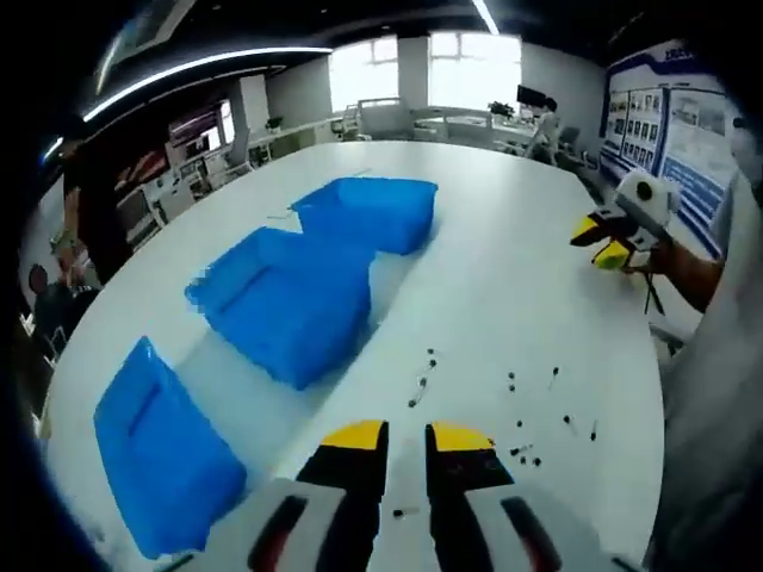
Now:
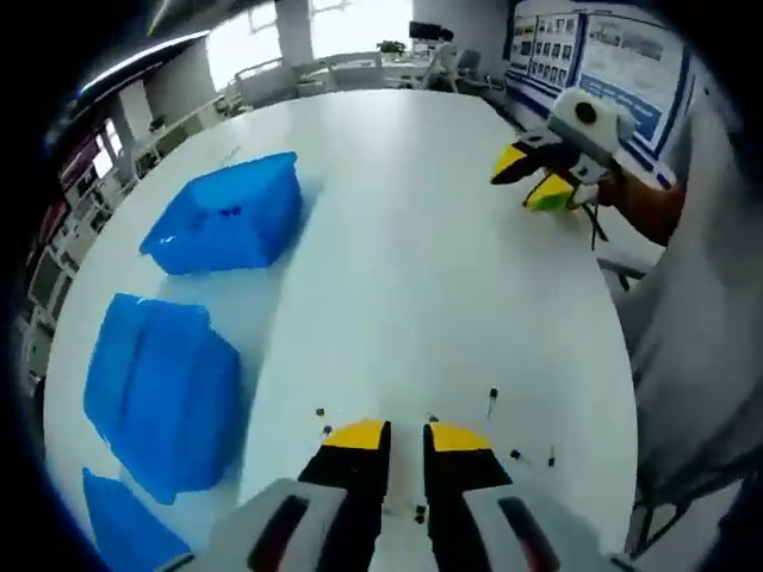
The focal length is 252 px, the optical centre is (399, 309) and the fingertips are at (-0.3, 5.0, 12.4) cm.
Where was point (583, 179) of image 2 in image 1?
[639, 246]
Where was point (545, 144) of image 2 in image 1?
[612, 217]
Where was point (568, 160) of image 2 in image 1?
[628, 230]
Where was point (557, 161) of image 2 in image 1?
[620, 231]
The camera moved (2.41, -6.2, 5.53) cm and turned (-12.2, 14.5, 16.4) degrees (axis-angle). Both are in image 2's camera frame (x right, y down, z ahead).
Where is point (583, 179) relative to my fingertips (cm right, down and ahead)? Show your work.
In image 1: (639, 246)
Lens distortion: too large to triangulate
Estimated depth ≈ 15.0 cm
Right of the camera ≈ 15.8 cm
Down from the camera ≈ -11.2 cm
From the fingertips = (right, down, depth) − fingertips = (15.8, -11.2, 15.0) − (-0.3, 5.0, 12.4) = (16.1, -16.2, 2.6) cm
Between the fingers? no
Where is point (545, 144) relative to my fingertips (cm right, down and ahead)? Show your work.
In image 1: (612, 217)
Lens distortion: too large to triangulate
Estimated depth ≈ 16.6 cm
Right of the camera ≈ 13.6 cm
Down from the camera ≈ -15.3 cm
From the fingertips = (right, down, depth) − fingertips = (13.6, -15.3, 16.6) − (-0.3, 5.0, 12.4) = (13.9, -20.3, 4.2) cm
Between the fingers? no
